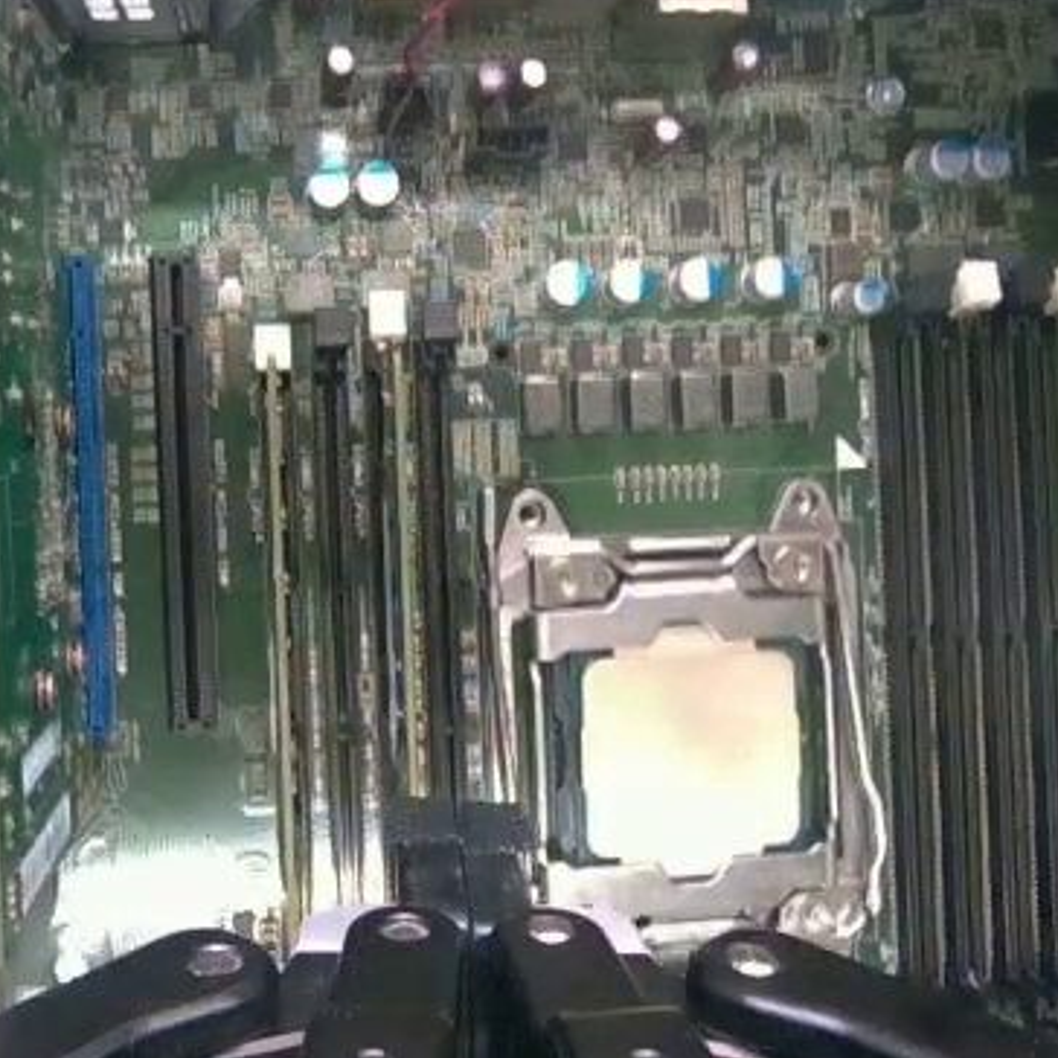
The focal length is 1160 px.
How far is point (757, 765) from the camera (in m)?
0.225
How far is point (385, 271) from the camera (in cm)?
22.7
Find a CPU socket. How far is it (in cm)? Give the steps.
Pixel: (690, 699)
Edge pixels: (501, 722), (864, 710)
Size in the image = √((864 − 501)² + (722 − 710)²) = 363 px
Physical size ≈ 7.3 cm
Depth = focal length × physical size ÷ size in the image = 1160 × 7.3 ÷ 363 = 23.3 cm
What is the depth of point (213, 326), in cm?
22.5
